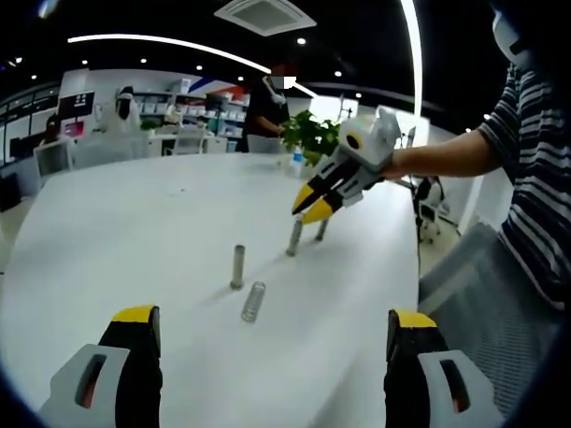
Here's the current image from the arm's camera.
1. Depth estimate for the spot at pixel x=147, y=144, please.
33.1 in
2. Tell me if the spot at pixel x=280, y=319 is farther away than the spot at pixel x=430, y=249.
nope
3. How much more distant from the viewpoint is the spot at pixel x=230, y=52 than the spot at pixel x=260, y=343?
124.1 in
4. I need to know: is the spot at pixel x=367, y=286 nearer the camera than the spot at pixel x=183, y=305 is?
nope
